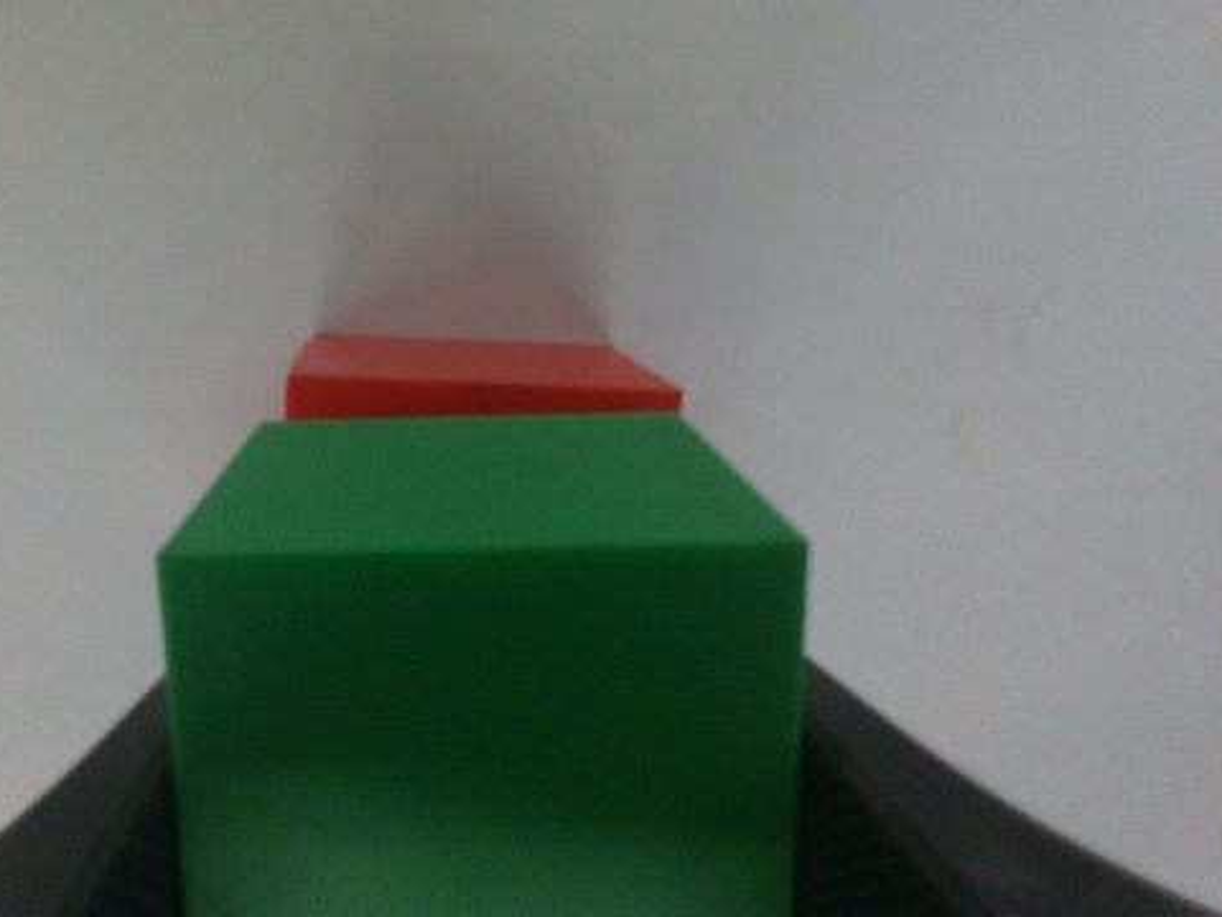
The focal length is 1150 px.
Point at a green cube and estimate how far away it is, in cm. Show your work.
Location: (484, 599)
Edge pixels: (169, 666), (800, 666)
Apparent span = 800 - 169 = 631 px
Physical span ≈ 5.4 cm
Distance = focal length × physical span / apparent span = 1150 × 5.4 / 631 = 9.8 cm
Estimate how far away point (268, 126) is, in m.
0.181
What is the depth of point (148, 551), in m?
0.195
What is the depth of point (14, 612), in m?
0.198
